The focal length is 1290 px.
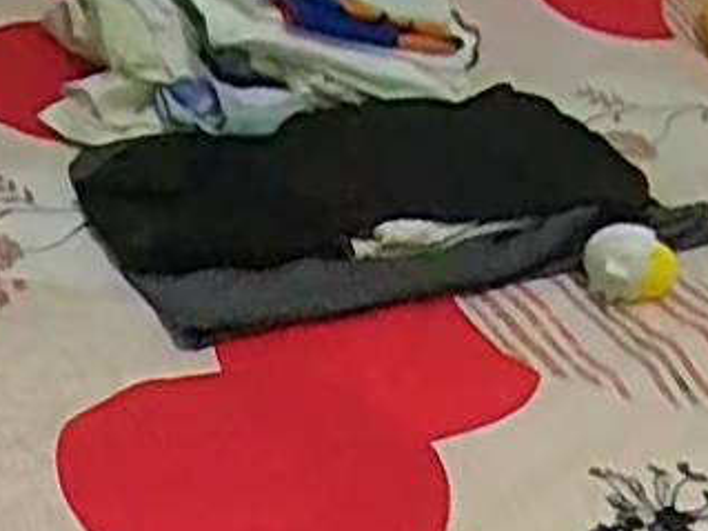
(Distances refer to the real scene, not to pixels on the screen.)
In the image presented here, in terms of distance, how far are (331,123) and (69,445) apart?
543mm

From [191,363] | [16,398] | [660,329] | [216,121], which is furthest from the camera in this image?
[216,121]

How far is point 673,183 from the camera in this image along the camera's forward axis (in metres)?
1.202

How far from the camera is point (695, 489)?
2.617ft

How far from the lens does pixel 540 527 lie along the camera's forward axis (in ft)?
2.419

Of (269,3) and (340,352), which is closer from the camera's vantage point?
(340,352)

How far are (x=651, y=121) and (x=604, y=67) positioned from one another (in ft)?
0.368

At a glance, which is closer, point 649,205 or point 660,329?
point 660,329

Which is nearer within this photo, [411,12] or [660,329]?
[660,329]

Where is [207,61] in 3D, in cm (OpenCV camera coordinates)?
(-13.5, -18.9, 118.0)

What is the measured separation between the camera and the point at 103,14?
1222mm

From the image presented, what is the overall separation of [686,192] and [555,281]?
243mm

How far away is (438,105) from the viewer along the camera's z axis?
1249 mm

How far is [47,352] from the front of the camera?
81.5 cm

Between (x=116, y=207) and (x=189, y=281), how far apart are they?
141 mm

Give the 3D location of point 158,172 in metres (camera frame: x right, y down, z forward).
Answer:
(-0.167, -0.080, 1.095)

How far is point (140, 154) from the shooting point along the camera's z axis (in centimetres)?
109.6

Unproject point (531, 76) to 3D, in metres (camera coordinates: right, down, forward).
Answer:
(0.183, -0.196, 1.351)

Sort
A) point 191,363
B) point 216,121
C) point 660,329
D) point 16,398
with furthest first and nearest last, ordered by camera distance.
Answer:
point 216,121 > point 660,329 > point 191,363 > point 16,398

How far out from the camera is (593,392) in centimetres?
87.9

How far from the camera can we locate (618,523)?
753 mm

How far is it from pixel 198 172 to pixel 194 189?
21 millimetres

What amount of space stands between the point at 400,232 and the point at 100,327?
250mm
